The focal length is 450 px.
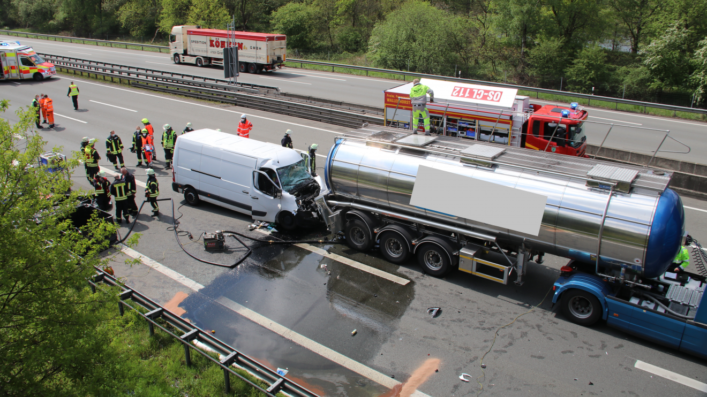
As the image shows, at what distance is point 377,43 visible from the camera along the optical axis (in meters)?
41.7

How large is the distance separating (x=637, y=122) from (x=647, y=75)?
12.9 m

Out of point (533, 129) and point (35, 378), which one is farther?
point (533, 129)

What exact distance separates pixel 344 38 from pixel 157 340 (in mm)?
49123

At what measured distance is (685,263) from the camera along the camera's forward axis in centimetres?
852

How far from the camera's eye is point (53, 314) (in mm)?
4316

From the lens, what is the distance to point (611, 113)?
25.8 m

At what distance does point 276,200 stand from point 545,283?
6.78 metres

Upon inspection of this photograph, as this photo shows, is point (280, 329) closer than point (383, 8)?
Yes

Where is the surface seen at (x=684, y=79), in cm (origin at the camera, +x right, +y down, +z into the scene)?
(2369, -852, 3231)

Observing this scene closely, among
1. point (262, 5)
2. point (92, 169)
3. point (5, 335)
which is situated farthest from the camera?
point (262, 5)

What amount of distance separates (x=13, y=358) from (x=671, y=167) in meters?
18.7

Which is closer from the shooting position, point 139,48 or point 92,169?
point 92,169

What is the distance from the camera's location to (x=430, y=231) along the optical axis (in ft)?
33.0

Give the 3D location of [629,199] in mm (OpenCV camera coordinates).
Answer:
(4648, 23, 7621)

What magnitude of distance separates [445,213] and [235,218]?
6.46m

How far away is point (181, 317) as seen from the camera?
8695mm

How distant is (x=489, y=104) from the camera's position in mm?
15711

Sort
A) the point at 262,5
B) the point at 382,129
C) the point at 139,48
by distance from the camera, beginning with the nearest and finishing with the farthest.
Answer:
the point at 382,129 < the point at 139,48 < the point at 262,5

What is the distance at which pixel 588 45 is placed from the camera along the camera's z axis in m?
37.5

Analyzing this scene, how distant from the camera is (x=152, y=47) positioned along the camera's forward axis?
50.4m

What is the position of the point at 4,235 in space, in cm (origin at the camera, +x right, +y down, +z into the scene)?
(-316, 33, 409)

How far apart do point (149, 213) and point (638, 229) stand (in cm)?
1209
